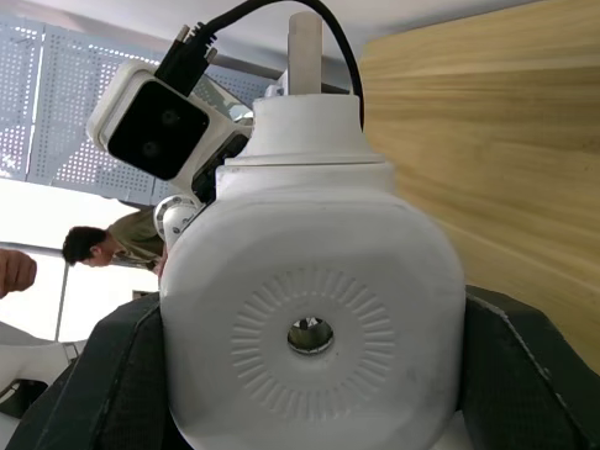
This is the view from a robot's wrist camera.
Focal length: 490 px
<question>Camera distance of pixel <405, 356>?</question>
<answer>8.7 cm</answer>
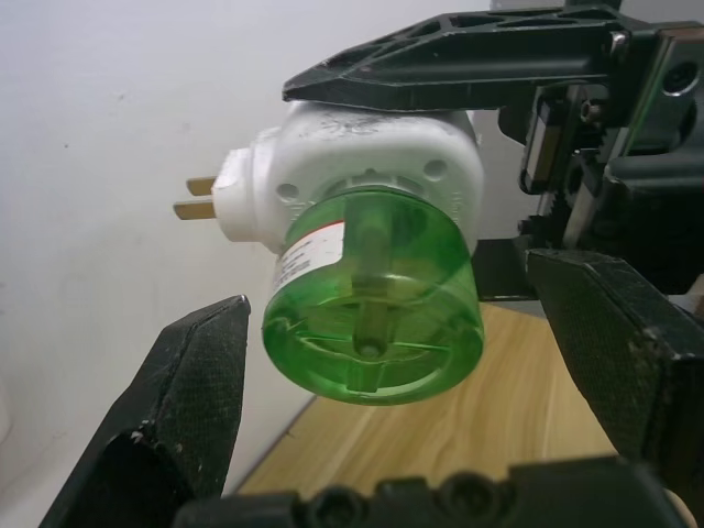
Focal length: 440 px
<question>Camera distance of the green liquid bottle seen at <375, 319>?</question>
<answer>8.7 cm</answer>
